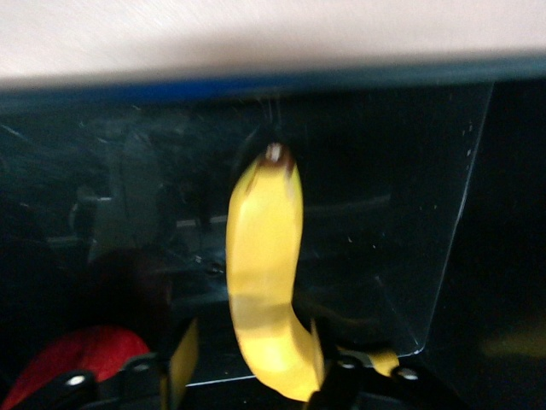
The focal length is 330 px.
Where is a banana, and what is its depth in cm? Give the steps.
Pixel: (264, 274)
Endpoints: (226, 281), (295, 272)
Span in the image = √((295 − 226)² + (281 − 272)²) = 70 px
Physical span ≈ 3.6 cm
Distance = focal length × physical span ÷ span in the image = 330 × 3.6 ÷ 70 = 17.0 cm
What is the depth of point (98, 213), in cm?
17.1
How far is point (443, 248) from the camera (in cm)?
21.1
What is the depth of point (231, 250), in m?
0.163
